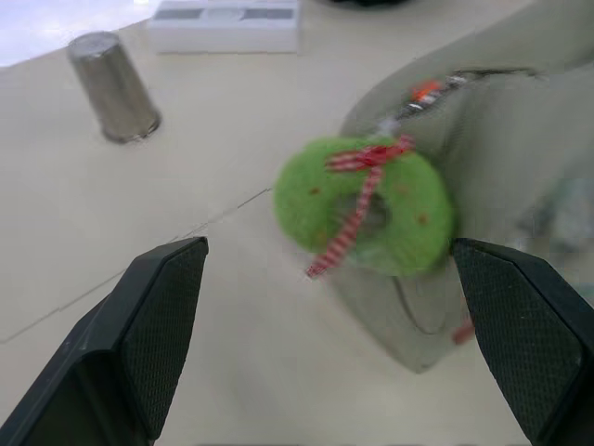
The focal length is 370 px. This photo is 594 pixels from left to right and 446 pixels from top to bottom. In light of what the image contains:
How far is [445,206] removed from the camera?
5.28 inches

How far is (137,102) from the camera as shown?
340 millimetres

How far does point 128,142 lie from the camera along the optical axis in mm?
355

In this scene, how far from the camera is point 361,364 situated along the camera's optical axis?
21.9cm

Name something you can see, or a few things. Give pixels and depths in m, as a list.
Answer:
- green plush keychain [367, 209]: 0.144 m

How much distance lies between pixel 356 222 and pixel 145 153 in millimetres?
272

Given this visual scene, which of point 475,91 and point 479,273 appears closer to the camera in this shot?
point 479,273

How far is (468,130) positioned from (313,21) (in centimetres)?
42.5

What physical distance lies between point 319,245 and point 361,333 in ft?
0.32

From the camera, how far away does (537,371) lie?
0.07 m

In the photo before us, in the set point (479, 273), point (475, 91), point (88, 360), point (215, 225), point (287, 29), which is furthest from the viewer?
point (287, 29)

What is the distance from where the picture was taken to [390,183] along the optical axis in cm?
13.4

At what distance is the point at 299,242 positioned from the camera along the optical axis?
0.532 feet

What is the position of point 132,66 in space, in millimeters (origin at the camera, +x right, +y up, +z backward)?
(-149, 142, -327)

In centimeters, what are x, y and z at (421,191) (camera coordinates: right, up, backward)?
(4.4, 1.2, -13.2)

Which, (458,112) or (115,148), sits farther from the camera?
(115,148)

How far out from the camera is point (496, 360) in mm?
80

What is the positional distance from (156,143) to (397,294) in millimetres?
278
